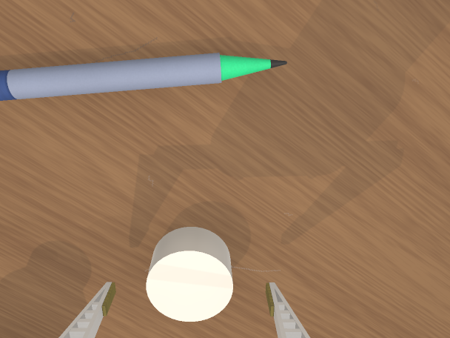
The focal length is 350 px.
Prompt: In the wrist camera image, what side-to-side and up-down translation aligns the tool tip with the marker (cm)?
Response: Left by 3.0 cm and up by 10.6 cm.

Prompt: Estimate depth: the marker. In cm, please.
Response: 15.5 cm.

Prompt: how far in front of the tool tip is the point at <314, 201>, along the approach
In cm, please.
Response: 2.3 cm.

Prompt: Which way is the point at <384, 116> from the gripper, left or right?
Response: Right.

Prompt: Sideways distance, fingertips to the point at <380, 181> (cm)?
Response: Right by 10.1 cm.

